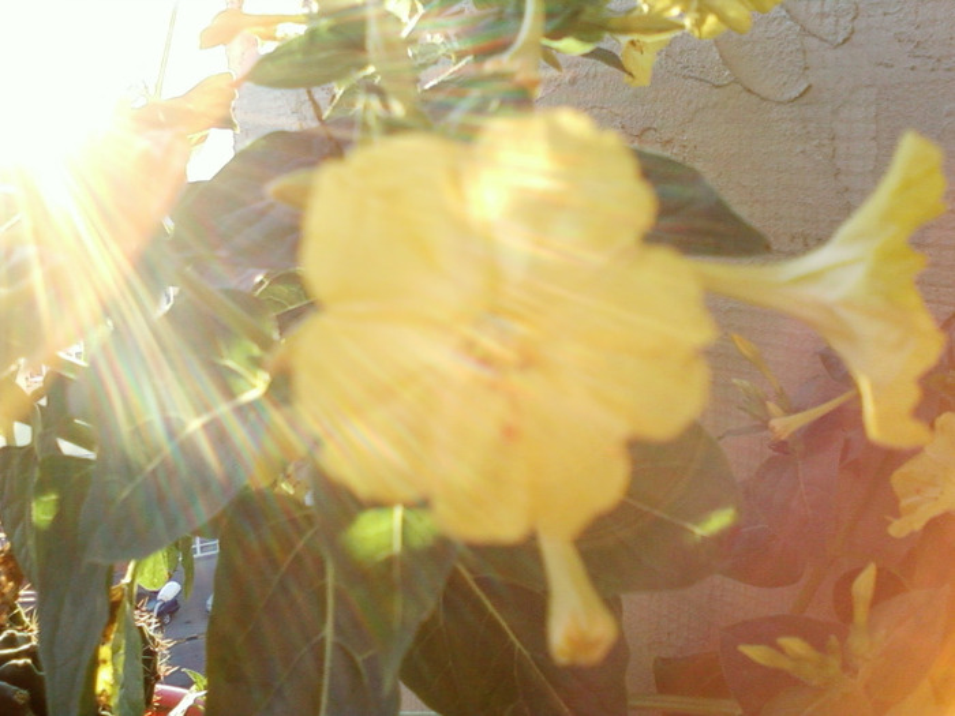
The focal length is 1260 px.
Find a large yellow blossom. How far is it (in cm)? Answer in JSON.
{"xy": [500, 336], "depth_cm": 8.9}
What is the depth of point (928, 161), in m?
0.098
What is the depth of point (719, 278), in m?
0.103
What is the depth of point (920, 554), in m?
0.169
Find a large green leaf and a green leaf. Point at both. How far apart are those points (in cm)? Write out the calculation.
Large green leaf: pixel (648, 524), depth ≈ 13.1 cm
Green leaf: pixel (176, 422), depth ≈ 12.6 cm
Difference in the image plane ≈ 4.9 cm
Depth difference = 13.1 - 12.6 = 0.5 cm
Total distance = √(difference in the image plane² + depth difference²) = √(4.9² + 0.5²) = 4.9 cm
